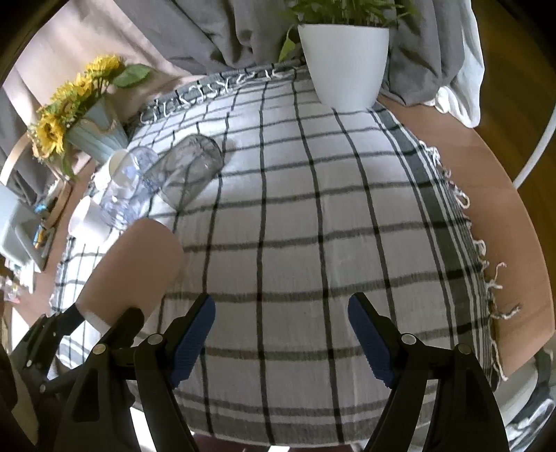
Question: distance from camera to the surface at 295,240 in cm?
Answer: Depth: 20.4 cm.

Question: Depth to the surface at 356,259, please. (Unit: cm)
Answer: It's about 18.4 cm away.

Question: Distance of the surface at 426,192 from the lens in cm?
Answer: Looks like 19.9 cm.

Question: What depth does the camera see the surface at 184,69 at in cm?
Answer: The depth is 38.2 cm.

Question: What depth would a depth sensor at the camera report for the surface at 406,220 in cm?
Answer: Depth: 19.0 cm.

